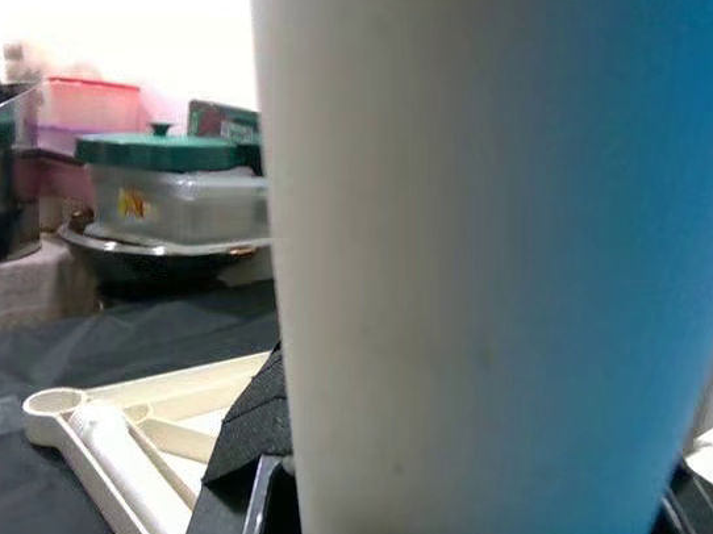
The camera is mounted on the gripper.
Operator: What is the true 3D distance from pixel (663, 9) to pixel (200, 128)? I need it in cm. Number only.
Robot: 126.4
Operator: Depth check: which is nearer the camera, pixel (663, 9) or pixel (19, 459)?
Robot: pixel (663, 9)
Operator: From the camera, how far is pixel (1, 436)? I need it in cm. Number only.
Robot: 51.4
Operator: How far is pixel (32, 487) from where the picture was taken? I need it in cm. Number only.
Robot: 45.2
Operator: Looking at this photo, is pixel (200, 128) farther from the camera than pixel (215, 475)? Write 1 for yes and 0 for no.
Robot: 1
